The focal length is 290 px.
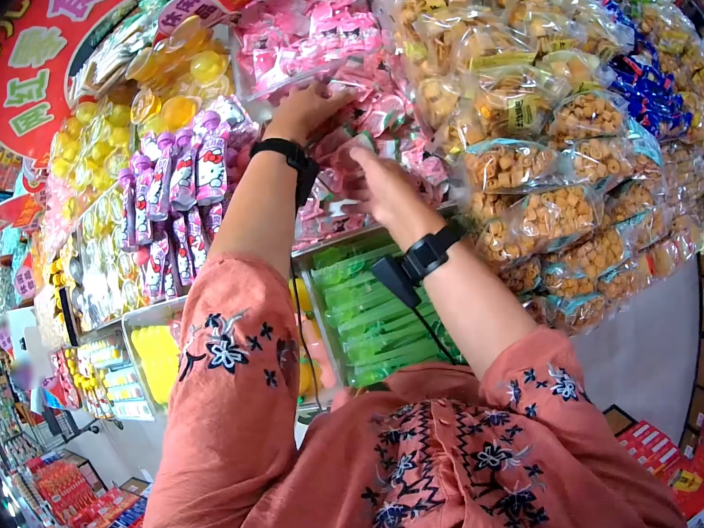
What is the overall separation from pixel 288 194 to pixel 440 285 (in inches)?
7.83

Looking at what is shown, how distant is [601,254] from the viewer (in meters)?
0.294

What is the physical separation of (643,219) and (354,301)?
0.529 metres

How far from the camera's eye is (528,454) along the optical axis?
15.4 cm

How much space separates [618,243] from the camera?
0.933 ft

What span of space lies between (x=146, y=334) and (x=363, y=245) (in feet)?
1.960

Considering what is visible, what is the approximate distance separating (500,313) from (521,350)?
0.046 m

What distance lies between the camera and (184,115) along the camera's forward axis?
0.493 m

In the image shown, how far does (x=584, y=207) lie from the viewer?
0.778 feet

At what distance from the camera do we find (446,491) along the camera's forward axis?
12.8cm

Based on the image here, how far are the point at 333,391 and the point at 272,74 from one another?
2.032 feet

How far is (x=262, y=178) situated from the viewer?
294 millimetres

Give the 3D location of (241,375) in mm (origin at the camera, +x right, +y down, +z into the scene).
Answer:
(-79, 78, 185)

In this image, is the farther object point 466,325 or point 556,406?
point 466,325

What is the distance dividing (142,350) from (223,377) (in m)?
0.656

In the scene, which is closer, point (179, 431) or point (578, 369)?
point (179, 431)

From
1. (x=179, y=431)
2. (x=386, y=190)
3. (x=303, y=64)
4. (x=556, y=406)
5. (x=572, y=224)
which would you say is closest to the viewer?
(x=179, y=431)

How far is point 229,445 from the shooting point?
0.485 ft

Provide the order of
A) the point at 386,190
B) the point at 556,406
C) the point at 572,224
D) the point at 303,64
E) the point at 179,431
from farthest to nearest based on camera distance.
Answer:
the point at 303,64, the point at 386,190, the point at 572,224, the point at 556,406, the point at 179,431

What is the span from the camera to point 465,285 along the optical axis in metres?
0.289

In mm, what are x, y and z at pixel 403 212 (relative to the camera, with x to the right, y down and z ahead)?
(57, -58, 322)

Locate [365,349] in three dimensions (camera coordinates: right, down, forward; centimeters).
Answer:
(2.4, 16.0, 52.8)
